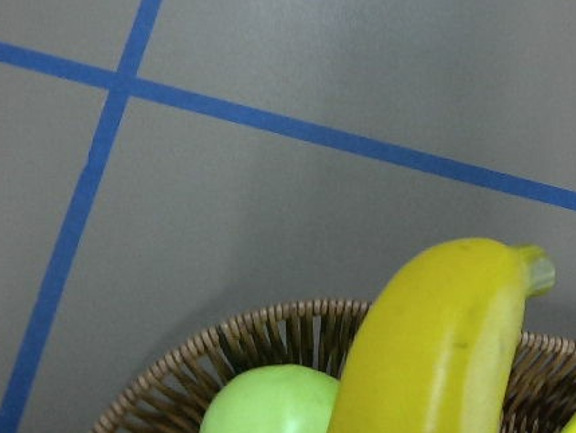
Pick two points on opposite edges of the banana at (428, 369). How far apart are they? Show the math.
Physical size ≈ 3.9 cm
Endpoints: (352, 346), (504, 393)
Apparent size = √((504 - 352)² + (393 - 346)²) = 159 px
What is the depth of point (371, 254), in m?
0.306
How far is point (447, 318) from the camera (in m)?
0.150
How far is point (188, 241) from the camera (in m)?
0.295
